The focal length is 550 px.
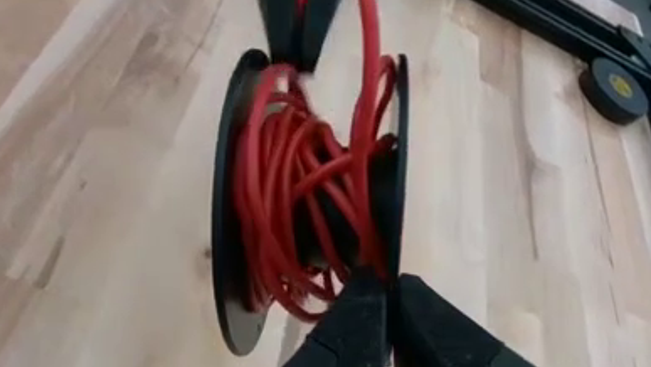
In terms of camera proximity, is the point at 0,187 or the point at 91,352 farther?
the point at 0,187

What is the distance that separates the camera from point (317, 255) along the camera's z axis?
108 millimetres

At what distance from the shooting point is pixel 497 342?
75 millimetres

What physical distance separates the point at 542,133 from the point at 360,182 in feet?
1.420

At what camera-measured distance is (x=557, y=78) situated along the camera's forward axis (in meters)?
0.556

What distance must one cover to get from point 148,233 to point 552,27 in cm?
48.7

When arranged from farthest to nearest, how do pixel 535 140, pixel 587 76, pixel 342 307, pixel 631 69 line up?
1. pixel 631 69
2. pixel 587 76
3. pixel 535 140
4. pixel 342 307

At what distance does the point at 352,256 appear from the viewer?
107mm

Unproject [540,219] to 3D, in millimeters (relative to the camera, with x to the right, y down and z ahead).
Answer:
(169, 29, 423)

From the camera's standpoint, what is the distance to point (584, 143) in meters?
0.511

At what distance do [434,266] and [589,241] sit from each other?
6.47 inches

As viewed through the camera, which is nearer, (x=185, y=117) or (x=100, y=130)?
(x=100, y=130)

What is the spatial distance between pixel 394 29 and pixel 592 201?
0.229 m

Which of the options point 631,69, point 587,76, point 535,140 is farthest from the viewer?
point 631,69

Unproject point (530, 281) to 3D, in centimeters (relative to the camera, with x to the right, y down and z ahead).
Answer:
(14.6, 7.0, 38.1)

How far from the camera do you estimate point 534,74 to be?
540 mm

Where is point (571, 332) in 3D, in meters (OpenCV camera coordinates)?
(0.171, 0.104, 0.371)

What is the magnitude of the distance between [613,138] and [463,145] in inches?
8.12

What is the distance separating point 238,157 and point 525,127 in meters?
0.436

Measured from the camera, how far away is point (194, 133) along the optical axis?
333 millimetres

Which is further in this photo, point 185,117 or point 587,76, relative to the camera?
point 587,76

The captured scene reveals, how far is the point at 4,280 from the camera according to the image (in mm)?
245

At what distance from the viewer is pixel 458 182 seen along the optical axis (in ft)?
1.335
